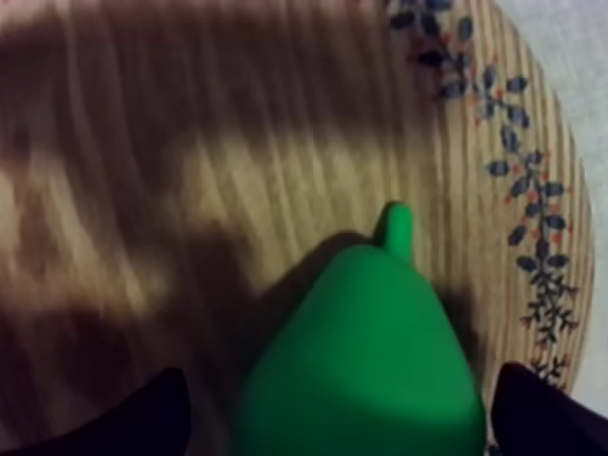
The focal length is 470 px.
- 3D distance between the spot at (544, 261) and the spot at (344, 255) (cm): 7.3
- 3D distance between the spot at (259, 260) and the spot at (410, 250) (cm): 4.6
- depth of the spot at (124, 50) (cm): 12.4
